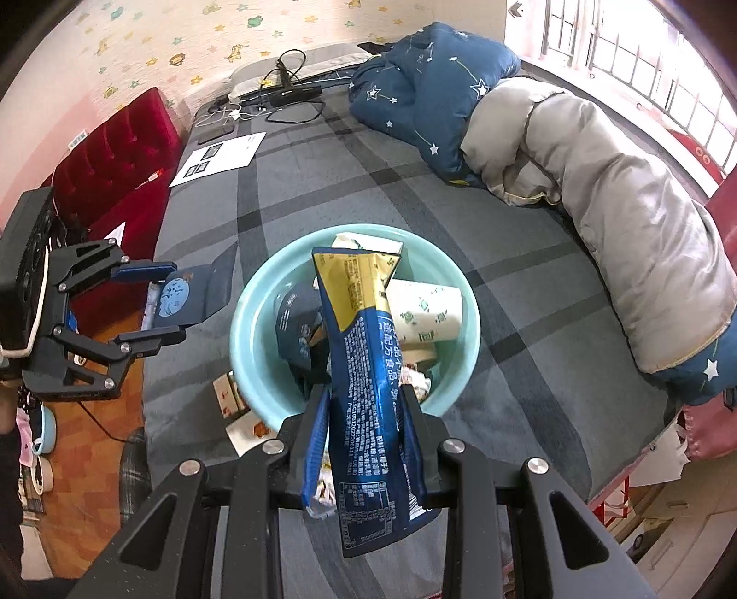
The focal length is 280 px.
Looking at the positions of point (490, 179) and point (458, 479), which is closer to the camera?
point (458, 479)

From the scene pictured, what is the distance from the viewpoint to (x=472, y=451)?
7.3cm

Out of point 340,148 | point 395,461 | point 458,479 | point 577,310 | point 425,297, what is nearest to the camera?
point 458,479

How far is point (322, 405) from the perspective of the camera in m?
0.101

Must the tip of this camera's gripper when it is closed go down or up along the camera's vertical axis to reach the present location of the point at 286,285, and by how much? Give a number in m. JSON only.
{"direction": "up", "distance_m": 0.077}

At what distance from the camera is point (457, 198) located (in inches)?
19.87

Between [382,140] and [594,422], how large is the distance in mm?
751

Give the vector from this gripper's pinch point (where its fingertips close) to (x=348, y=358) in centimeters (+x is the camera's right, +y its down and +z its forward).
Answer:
(-0.9, -2.0, -1.5)

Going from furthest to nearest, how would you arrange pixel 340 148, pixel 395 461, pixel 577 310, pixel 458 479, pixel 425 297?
1. pixel 340 148
2. pixel 577 310
3. pixel 425 297
4. pixel 395 461
5. pixel 458 479

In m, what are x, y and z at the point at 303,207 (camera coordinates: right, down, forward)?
(-0.127, -0.213, 0.512)

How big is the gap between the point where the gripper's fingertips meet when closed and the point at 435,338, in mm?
163

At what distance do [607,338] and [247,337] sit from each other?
1.827 feet

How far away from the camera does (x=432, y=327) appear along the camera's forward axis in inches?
10.70

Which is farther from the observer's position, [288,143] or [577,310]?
[288,143]

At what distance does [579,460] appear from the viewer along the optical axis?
0.284 meters

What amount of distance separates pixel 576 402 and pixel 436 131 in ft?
1.757

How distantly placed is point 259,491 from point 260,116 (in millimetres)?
1094

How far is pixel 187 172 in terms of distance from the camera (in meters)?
0.599

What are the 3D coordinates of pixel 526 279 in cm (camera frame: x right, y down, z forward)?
(26.0, -6.2, 41.6)

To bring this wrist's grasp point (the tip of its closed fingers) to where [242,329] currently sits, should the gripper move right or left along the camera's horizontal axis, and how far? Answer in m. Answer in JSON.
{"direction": "left", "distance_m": 0.146}

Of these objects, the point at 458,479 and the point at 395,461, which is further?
the point at 395,461

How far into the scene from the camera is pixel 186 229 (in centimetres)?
47.5

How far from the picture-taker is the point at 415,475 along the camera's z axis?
73mm

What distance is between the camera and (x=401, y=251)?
344mm

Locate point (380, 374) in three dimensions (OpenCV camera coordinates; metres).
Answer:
(0.004, 0.022, 0.106)

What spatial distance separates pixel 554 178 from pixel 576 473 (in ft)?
1.686

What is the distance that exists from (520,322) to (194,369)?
0.469 meters
